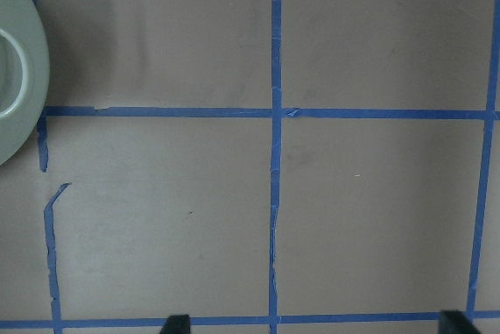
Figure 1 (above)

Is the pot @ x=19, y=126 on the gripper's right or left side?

Left.

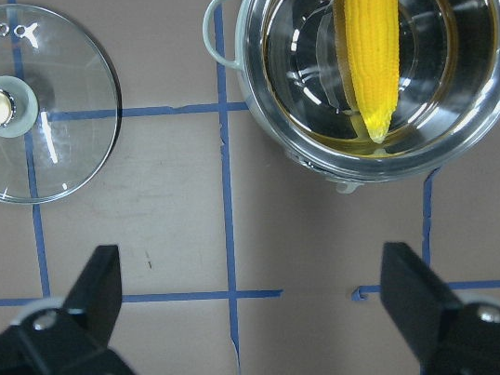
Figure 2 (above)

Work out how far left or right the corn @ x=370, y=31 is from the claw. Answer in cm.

Right by 12.2 cm.

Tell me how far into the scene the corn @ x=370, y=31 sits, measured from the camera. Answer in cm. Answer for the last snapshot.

39.9 cm.

